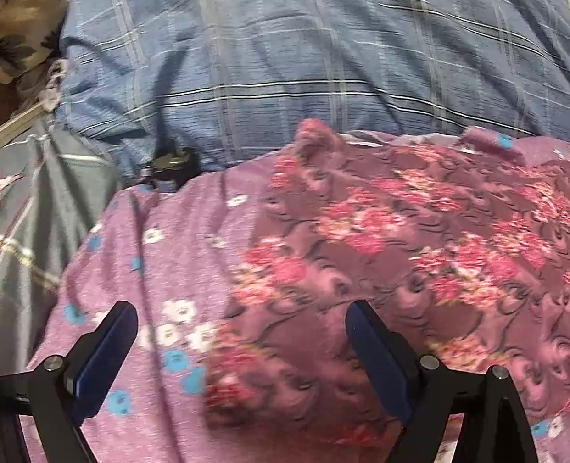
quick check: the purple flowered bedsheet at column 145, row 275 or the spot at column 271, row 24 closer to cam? The purple flowered bedsheet at column 145, row 275.
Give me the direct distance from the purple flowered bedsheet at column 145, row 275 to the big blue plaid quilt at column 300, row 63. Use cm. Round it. Roughly 29cm.
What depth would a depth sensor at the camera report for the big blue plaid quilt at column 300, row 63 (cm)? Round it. Roughly 30cm.
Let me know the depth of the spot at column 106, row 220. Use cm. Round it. Roughly 27cm.
